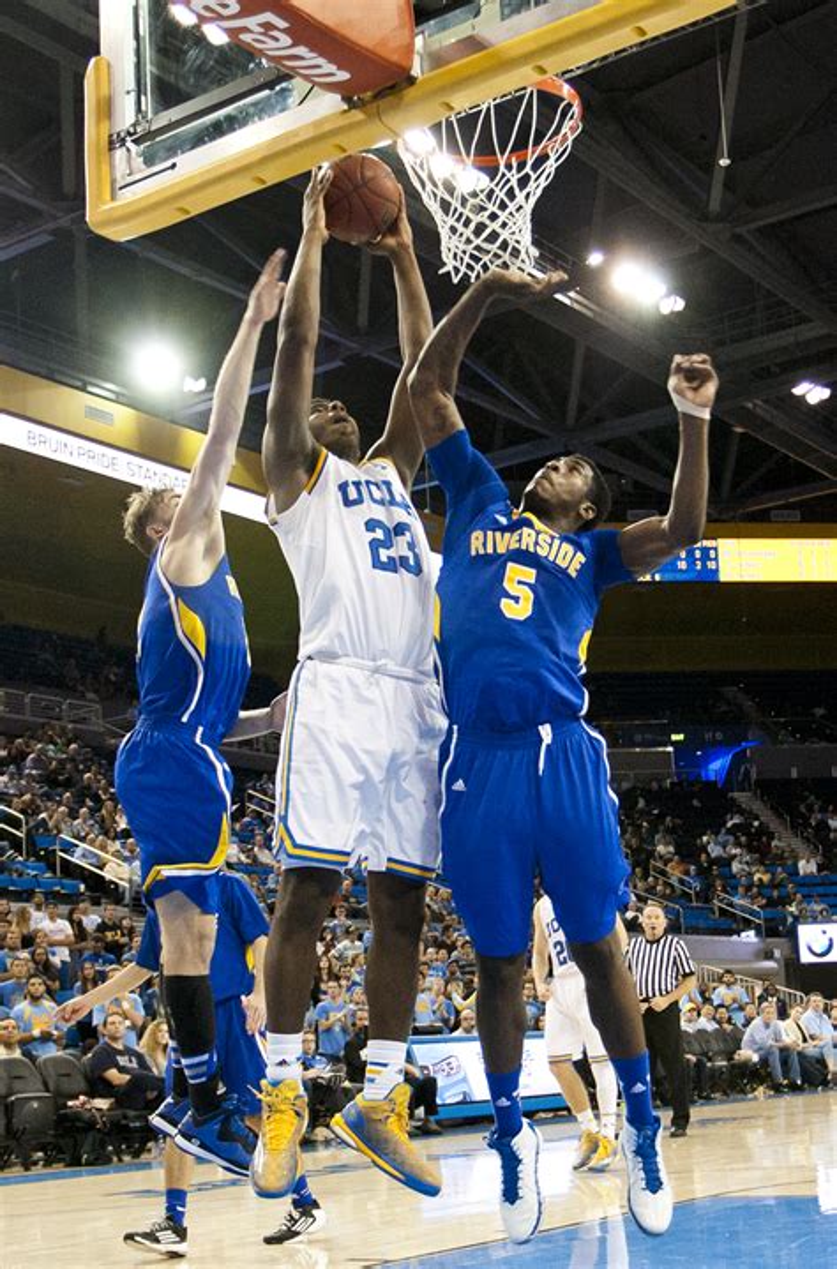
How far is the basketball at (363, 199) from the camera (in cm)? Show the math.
Opposite edges: (363, 154), (363, 245)
Real size ≈ 31.2 cm
Apparent size = 245 - 154 = 91 px
Focal length ≈ 1440 px
Depth = focal length × real size / apparent size = 1440 × 31.2 / 91 = 493.7 cm
